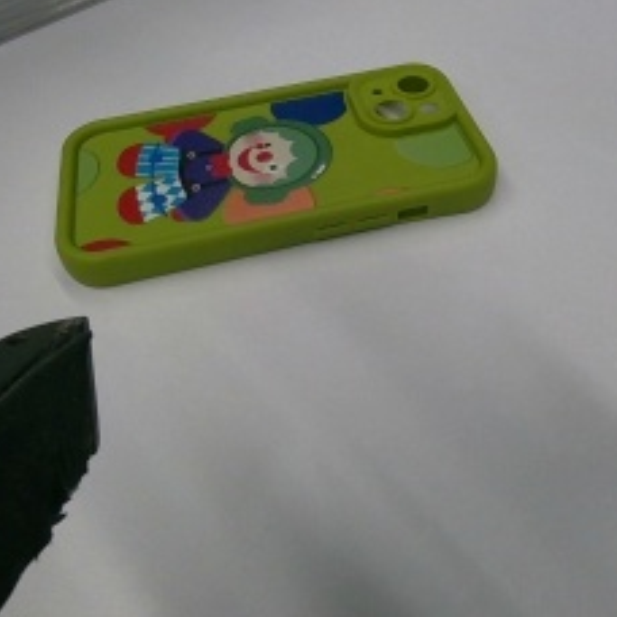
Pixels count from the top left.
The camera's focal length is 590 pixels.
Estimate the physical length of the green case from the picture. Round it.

Measured end to end, the green case is approximately 6in.

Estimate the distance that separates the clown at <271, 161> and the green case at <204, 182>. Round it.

From the clown at <271, 161> to the green case at <204, 182> it is 1in.

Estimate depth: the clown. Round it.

Judging by eye, the clown is 8in from the camera.

